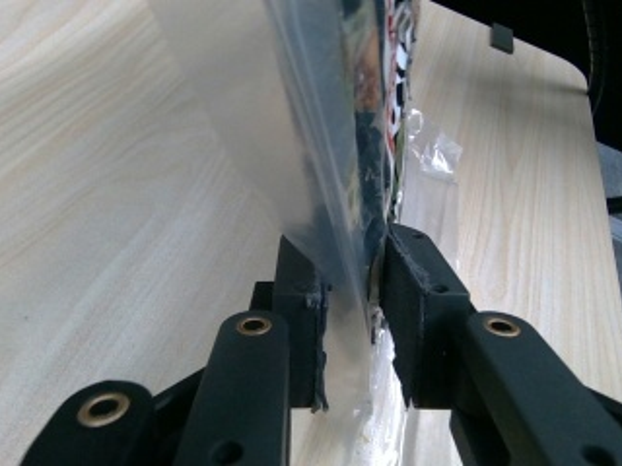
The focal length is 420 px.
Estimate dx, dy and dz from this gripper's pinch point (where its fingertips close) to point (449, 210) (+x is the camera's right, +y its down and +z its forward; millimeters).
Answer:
(65, -20, 116)

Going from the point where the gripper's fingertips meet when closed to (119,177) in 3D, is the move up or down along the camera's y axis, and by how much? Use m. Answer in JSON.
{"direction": "up", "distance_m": 0.032}

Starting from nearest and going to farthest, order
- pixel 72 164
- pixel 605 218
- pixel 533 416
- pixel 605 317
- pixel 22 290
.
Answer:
pixel 533 416
pixel 22 290
pixel 72 164
pixel 605 317
pixel 605 218

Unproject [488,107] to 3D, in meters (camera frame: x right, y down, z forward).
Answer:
(0.128, -0.090, 0.302)

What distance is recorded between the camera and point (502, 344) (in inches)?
2.62

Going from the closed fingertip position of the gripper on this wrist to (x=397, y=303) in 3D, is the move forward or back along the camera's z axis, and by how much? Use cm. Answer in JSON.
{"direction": "back", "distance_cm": 2.2}

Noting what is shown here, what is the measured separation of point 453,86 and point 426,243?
0.816 ft

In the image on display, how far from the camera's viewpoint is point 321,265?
0.306ft

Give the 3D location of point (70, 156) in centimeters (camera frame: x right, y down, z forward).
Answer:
(-10.7, -3.4, 18.8)

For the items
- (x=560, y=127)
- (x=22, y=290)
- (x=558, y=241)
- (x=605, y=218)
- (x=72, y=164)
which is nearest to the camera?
(x=22, y=290)

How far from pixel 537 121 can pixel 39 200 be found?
1.039 feet

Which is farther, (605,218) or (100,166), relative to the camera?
(605,218)

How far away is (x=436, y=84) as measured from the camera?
0.30 m

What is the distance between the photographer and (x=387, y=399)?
0.16 m

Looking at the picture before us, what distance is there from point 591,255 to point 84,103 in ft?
0.93

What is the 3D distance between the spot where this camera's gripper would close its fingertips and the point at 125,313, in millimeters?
91

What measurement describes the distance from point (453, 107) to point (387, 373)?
0.660ft

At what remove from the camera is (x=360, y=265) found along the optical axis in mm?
94

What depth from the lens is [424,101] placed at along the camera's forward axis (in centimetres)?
28.5

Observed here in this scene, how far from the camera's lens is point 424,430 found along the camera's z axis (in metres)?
0.15

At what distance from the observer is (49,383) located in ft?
0.45

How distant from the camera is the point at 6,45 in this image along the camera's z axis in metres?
0.22

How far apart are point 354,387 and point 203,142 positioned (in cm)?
13.7

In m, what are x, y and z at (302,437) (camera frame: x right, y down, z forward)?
(-0.003, 0.070, 0.143)

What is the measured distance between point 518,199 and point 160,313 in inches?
8.18

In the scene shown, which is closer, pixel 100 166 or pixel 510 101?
pixel 100 166
